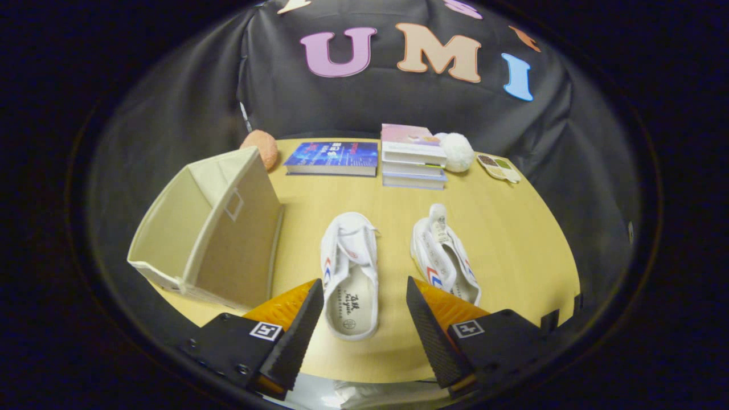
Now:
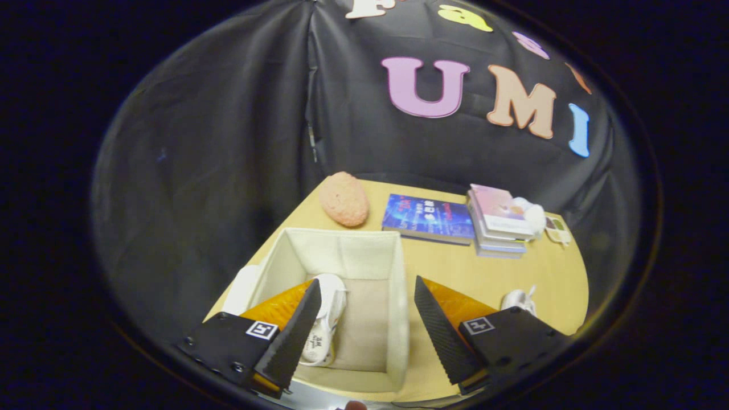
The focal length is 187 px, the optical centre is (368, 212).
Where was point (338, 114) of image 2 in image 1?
[264, 88]
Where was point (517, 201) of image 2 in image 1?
[437, 135]
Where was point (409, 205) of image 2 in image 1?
[315, 148]
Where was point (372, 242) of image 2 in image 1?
[242, 162]
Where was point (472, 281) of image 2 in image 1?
[372, 207]
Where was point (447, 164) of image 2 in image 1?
[366, 114]
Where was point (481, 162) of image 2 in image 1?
[400, 108]
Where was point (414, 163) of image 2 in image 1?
[334, 119]
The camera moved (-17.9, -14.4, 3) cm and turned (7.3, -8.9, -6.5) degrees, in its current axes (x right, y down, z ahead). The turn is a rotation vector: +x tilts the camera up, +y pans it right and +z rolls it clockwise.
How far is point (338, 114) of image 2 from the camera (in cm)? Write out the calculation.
In image 1: (264, 88)
Lens distortion: too large to triangulate
Depth ≈ 66.7 cm
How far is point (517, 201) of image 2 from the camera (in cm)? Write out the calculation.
In image 1: (437, 135)
Lens distortion: too large to triangulate
Depth ≈ 49.8 cm
